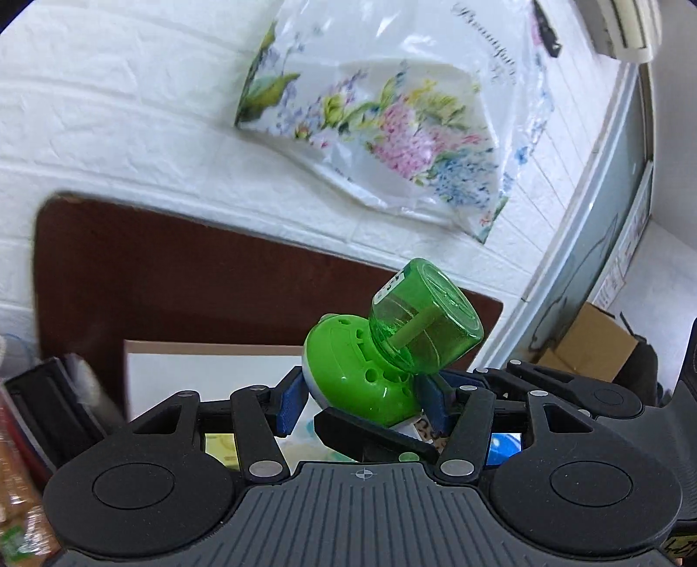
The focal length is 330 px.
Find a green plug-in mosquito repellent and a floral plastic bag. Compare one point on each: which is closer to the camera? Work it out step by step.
Green plug-in mosquito repellent: at (361, 365), depth ≈ 12.2 cm
Floral plastic bag: at (419, 107), depth ≈ 29.8 cm
Depths: 12.2 < 29.8
Closer to the camera: green plug-in mosquito repellent
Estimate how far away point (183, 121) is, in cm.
23.2
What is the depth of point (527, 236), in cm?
71.9
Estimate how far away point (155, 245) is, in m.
0.26
